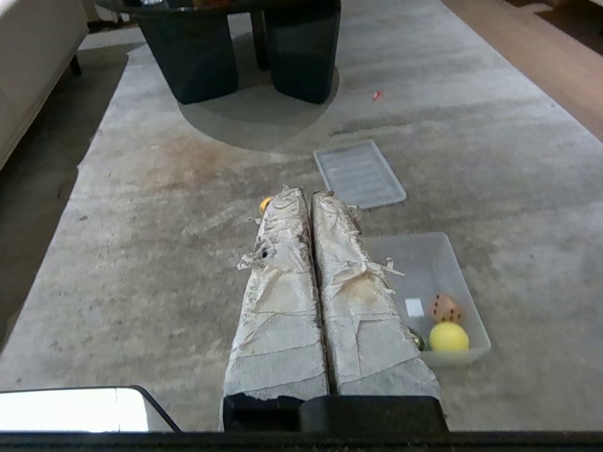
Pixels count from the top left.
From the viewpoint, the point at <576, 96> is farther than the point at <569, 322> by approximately 56.4 cm.
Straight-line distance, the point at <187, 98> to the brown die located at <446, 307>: 117.1 cm.
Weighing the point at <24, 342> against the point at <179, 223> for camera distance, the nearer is the point at <24, 342>.
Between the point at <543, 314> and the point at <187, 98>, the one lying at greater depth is the point at <187, 98>.
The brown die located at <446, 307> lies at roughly 77.3 cm from the camera.
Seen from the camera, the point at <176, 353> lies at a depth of 79.5 cm.
